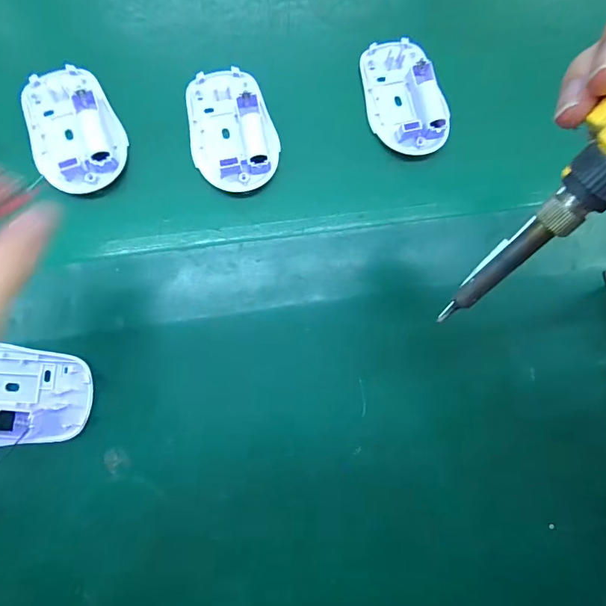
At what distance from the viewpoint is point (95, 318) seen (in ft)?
0.912

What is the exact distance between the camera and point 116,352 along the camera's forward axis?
279mm

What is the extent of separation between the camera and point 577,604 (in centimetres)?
28.4

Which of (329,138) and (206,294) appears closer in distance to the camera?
(206,294)

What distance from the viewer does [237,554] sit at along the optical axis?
268 mm

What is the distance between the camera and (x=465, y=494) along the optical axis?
0.295 metres

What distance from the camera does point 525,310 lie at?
0.997 feet

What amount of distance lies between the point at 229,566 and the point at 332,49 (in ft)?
1.238

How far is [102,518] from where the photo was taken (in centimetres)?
26.6

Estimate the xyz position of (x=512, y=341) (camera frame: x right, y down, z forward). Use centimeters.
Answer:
(15.2, 2.8, 30.2)

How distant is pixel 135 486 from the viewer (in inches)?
10.70

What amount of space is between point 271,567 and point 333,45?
1.244 ft

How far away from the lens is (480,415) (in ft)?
0.991

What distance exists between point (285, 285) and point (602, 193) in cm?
20.1

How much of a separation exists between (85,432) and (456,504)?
0.841 ft

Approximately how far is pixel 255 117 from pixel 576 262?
0.261 meters

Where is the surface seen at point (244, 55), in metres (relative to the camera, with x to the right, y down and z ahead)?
(-0.045, -0.191, 0.321)

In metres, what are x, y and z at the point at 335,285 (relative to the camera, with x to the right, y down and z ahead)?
(0.023, -0.013, 0.295)

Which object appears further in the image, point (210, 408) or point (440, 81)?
point (440, 81)

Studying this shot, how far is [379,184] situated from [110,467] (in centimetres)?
27.2

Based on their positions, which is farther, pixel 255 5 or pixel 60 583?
pixel 255 5
